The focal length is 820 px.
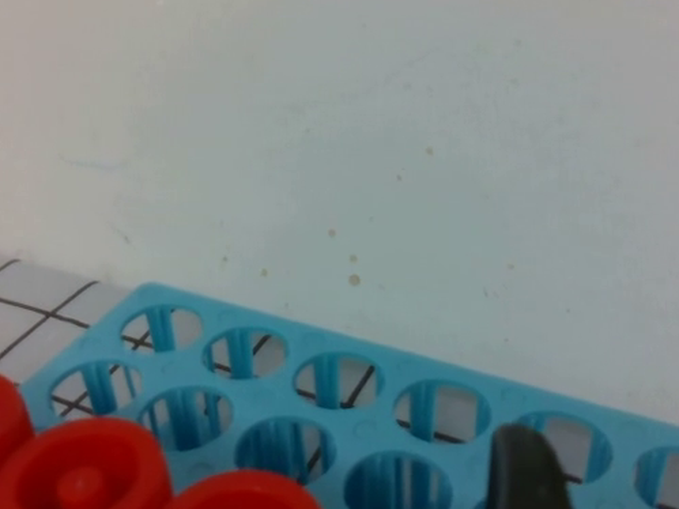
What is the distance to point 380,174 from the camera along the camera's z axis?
0.226 m

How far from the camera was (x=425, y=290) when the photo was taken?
0.237m

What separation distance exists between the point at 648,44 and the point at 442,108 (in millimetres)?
50

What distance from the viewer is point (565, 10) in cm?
18.6

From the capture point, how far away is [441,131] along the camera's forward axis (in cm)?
21.2

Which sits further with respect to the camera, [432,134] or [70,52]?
[70,52]

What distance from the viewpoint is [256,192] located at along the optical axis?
0.249m

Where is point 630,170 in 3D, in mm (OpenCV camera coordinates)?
(68, -20, 196)

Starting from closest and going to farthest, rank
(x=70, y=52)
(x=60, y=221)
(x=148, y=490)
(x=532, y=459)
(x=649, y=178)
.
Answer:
1. (x=532, y=459)
2. (x=148, y=490)
3. (x=649, y=178)
4. (x=70, y=52)
5. (x=60, y=221)

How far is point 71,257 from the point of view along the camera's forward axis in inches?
12.55

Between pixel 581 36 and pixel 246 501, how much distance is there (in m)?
0.124

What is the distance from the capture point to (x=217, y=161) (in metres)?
0.250

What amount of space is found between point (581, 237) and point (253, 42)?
101mm

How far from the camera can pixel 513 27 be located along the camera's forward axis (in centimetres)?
19.2

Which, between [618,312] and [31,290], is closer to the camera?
[618,312]

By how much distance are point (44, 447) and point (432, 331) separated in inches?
4.83

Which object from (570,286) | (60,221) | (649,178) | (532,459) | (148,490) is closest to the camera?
(532,459)

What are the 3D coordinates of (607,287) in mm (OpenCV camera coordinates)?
(68, 9, 212)

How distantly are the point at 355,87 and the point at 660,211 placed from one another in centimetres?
8.2

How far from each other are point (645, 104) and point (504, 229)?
4.8 centimetres

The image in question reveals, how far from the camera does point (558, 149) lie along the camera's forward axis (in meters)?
0.201

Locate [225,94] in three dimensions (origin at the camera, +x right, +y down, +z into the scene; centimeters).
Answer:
(-3.3, -4.6, 23.6)

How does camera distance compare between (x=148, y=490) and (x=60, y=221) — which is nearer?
(x=148, y=490)
